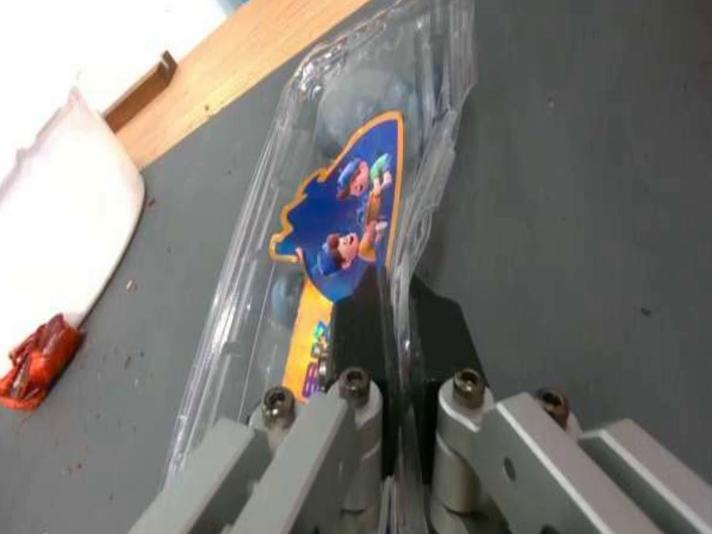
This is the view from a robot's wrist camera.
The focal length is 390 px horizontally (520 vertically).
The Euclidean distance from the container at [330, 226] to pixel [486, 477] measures 101 millimetres.
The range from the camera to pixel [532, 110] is 166 millimetres.
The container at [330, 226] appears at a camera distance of 162 millimetres.
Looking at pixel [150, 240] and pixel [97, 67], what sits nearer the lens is pixel [150, 240].
